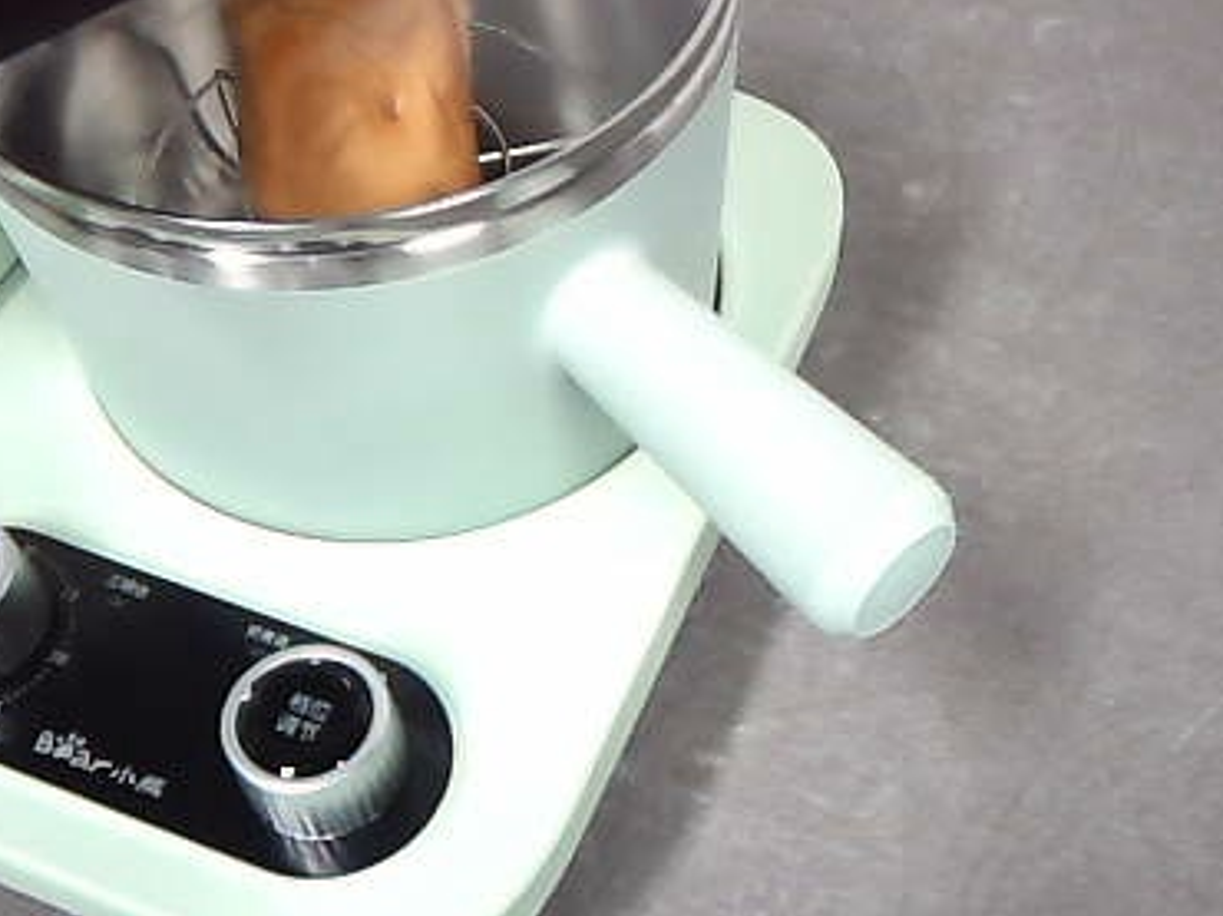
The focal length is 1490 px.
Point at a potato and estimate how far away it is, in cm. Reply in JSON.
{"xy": [352, 67], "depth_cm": 28.0}
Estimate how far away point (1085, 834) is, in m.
0.347
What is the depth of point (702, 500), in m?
0.270
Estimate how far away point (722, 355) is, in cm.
26.6
